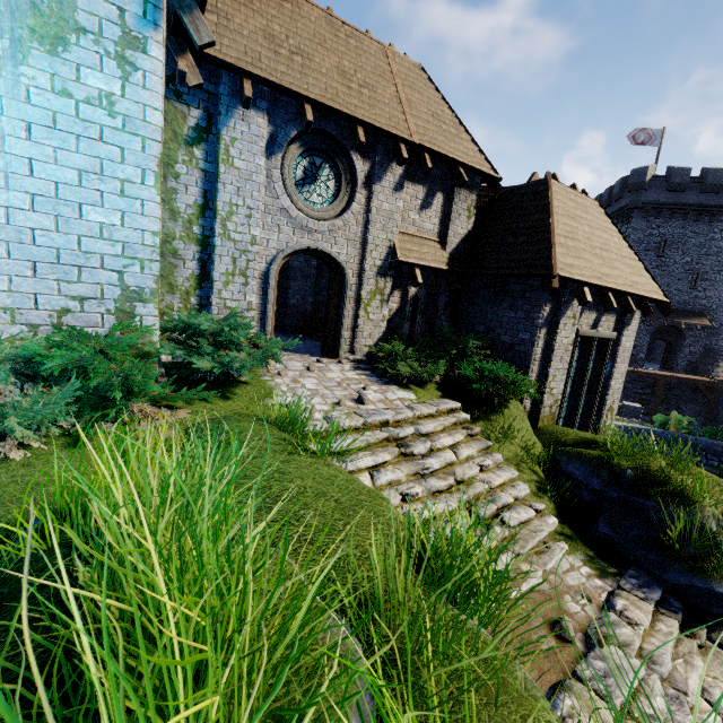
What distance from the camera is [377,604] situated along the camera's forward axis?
2.01 metres

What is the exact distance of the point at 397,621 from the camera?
6.77ft

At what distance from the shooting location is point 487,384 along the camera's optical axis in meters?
8.92

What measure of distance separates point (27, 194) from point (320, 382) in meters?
5.41

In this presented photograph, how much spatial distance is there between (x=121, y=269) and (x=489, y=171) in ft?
34.7

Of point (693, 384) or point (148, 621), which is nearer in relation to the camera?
point (148, 621)

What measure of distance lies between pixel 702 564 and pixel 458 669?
6.65m

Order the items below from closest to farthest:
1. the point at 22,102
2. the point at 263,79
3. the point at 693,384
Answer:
the point at 22,102
the point at 263,79
the point at 693,384

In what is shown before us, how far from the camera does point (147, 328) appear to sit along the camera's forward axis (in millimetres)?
4820

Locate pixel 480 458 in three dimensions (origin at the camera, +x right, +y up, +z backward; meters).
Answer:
(2.46, -2.00, -7.48)

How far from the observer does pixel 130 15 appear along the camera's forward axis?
4.32m

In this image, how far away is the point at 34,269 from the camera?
4.35 m

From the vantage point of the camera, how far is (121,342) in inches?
172

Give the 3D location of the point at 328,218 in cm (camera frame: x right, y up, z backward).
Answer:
(-85, 367, -927)

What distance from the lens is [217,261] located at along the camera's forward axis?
792 centimetres

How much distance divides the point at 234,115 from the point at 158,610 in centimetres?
876

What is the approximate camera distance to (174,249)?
7.64 metres

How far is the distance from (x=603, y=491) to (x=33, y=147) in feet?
34.7

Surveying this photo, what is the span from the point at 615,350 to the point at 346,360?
931cm

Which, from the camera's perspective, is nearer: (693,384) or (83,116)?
(83,116)

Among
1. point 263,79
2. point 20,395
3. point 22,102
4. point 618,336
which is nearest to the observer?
point 20,395

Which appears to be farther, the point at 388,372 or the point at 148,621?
the point at 388,372

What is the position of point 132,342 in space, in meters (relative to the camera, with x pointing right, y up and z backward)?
(-2.80, 0.23, -4.42)
